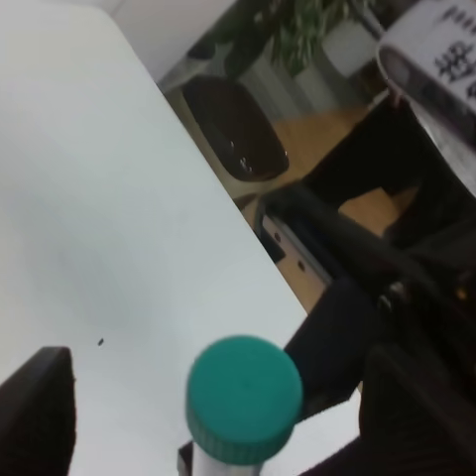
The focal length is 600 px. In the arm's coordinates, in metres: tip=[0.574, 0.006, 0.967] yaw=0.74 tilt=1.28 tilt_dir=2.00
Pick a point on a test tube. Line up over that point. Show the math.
Test tube: at (244, 389)
Where the gripper would land: (219, 388)
Error right in the picture ≈ -0.008 m (measured in the arm's xy plane; from this camera angle, the point appears right of the landing spot)
Error up in the picture ≈ -0.009 m
Picture right, in the arm's axes = (cos(yaw), sin(yaw)) = (cos(0.74), sin(0.74)) = (0.738, 0.674)
Picture up, in the arm's axes = (-sin(yaw), cos(yaw)) = (-0.674, 0.738)
Move = error right · picture right + error up · picture up = -0.008 · (0.738, 0.674) + (-0.009) · (-0.674, 0.738) = (0.000, -0.012) m
Target = tip + move = (0.574, 0.006) + (0.000, -0.012) = (0.574, -0.006) m
Length of the move = √(0.000² + (-0.012)²) = 0.012 m
Lined up to begin with (within 0.02 m)? 0.012 < 0.02, so yes
